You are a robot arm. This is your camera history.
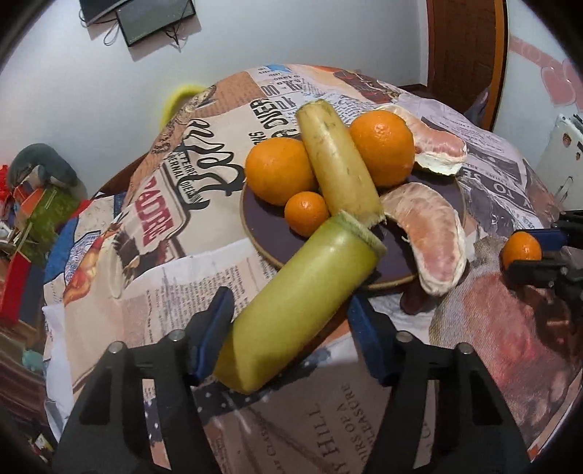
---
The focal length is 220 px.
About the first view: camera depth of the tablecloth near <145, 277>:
160 millimeters
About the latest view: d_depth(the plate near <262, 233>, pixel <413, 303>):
49 millimeters
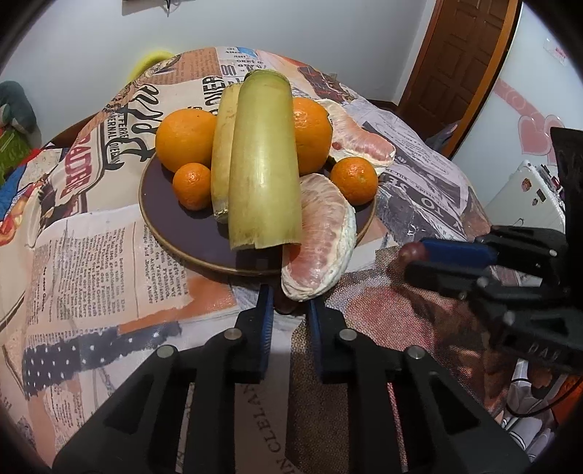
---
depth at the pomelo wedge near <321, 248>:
110 millimeters
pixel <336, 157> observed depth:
186 millimeters
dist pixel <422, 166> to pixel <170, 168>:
311 millimeters
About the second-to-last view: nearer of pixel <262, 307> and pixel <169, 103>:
pixel <262, 307>
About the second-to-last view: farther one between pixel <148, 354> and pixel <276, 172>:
pixel <276, 172>
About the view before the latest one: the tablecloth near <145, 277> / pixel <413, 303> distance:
202 millimeters
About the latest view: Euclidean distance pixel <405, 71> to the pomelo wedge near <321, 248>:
2429 millimeters
